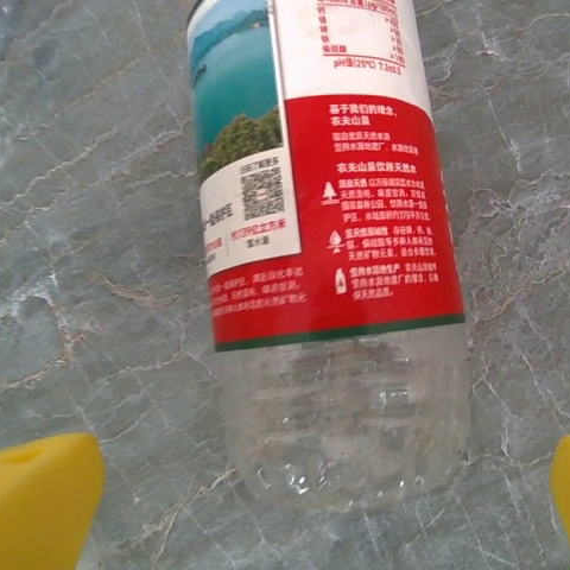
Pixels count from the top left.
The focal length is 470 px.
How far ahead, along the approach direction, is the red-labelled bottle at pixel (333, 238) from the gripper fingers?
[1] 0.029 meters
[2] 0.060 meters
[1]
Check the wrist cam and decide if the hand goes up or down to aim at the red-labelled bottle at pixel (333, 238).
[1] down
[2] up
[2]
